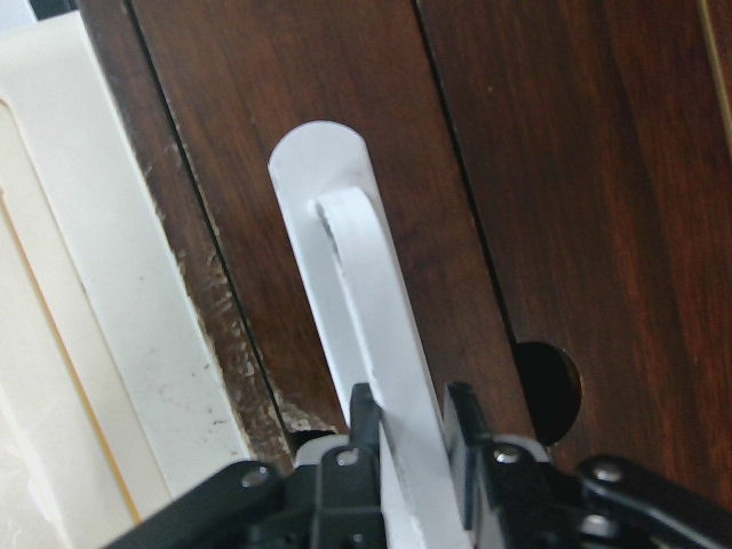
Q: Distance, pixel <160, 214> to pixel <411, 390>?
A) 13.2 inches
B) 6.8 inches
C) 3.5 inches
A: C)
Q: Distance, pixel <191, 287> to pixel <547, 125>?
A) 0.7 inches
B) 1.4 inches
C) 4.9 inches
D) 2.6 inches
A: C)
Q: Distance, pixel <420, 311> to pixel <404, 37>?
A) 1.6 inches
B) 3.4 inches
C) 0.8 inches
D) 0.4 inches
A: B)
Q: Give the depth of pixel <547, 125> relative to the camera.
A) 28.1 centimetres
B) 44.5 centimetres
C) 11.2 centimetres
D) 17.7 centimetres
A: D)
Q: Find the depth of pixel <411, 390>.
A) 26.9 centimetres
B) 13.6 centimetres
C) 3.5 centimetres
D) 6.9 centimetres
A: B)
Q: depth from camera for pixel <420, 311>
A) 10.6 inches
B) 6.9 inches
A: B)
